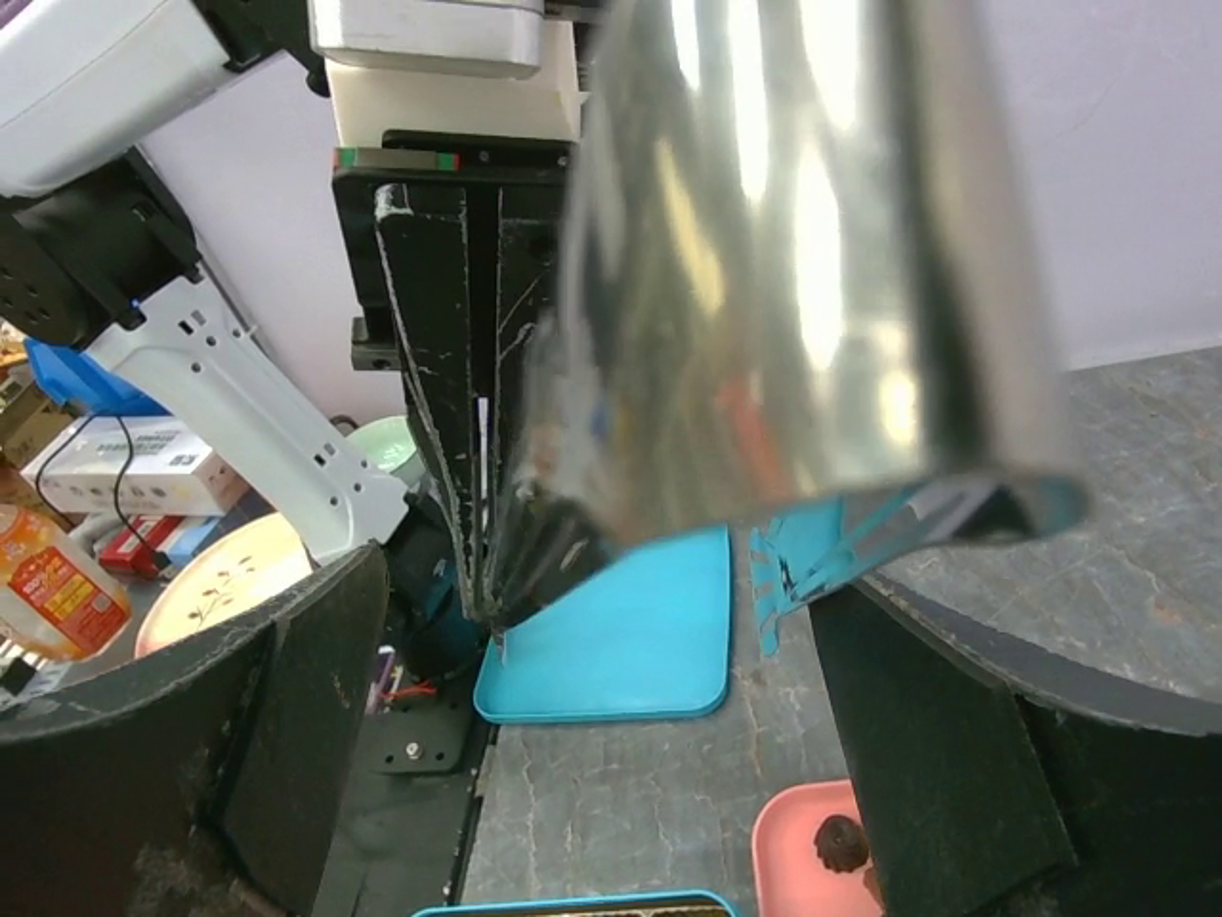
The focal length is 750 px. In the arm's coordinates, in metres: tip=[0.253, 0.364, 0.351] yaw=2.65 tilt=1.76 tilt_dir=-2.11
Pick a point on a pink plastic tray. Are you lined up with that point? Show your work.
Pink plastic tray: at (795, 887)
Going straight down, the gripper lands: below the image
Offset right in the image ≈ 0.024 m
Offset up in the image ≈ 0.065 m
Image right, in the arm's axes = (cos(yaw), sin(yaw)) = (cos(2.65), sin(2.65)) = (-0.882, 0.472)
Image up, in the arm's axes = (-sin(yaw), cos(yaw)) = (-0.472, -0.882)
Move = offset right × image right + offset up × image up = 0.024 × (-0.882, 0.472) + 0.065 × (-0.472, -0.882) = (-0.052, -0.046) m
New position = tip + move = (0.253, 0.364) + (-0.052, -0.046) = (0.201, 0.318) m
Length of the move = √((-0.052)² + (-0.046)²) = 0.069 m
Lined up (within 0.02 m)? 0.069 ≥ 0.02, so no
